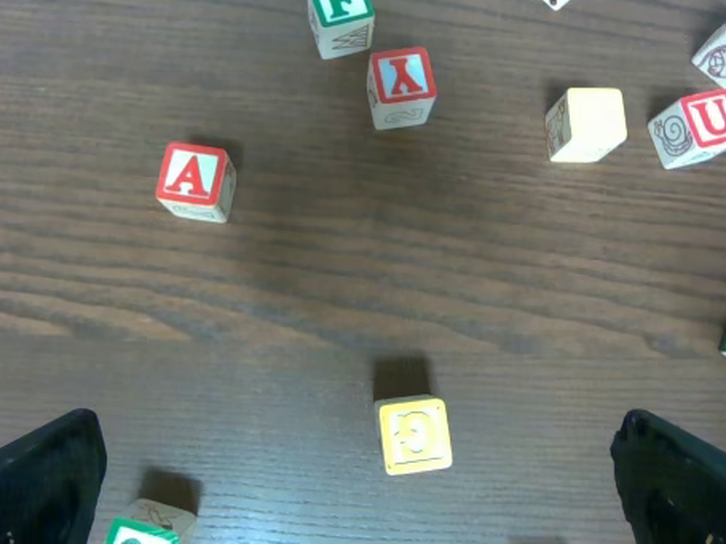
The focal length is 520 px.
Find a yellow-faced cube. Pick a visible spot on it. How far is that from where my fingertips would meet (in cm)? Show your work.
Where the fingertips would meet: at (349, 440), depth ~ 9.5 cm
Yellow-faced cube: at (409, 417), depth ~ 23.2 cm
Forward = object depth - fingertip depth = 23.2 - 9.5 = 13.7 cm
Right of the fingertips ~ 2.6 cm
Down from the fingertips ~ 3.8 cm
Distance = sqrt(forward**2 + right**2 + down**2) = sqrt(13.7**2 + 2.6**2 + 3.8**2) = 14.5 cm
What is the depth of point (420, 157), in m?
0.29
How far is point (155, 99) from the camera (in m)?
0.29
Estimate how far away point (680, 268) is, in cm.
28.5
